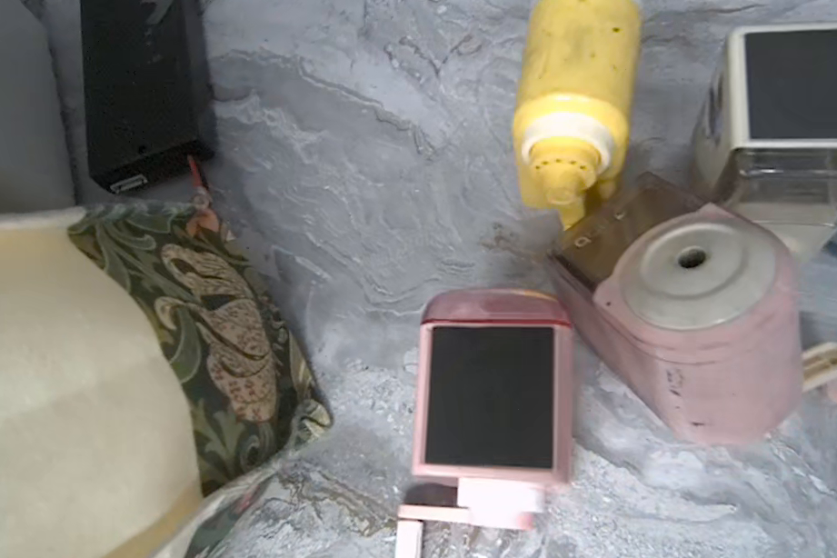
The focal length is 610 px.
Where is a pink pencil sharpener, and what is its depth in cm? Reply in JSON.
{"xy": [496, 338], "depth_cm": 21.2}
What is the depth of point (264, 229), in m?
0.341
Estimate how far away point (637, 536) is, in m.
0.254
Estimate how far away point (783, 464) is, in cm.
25.2
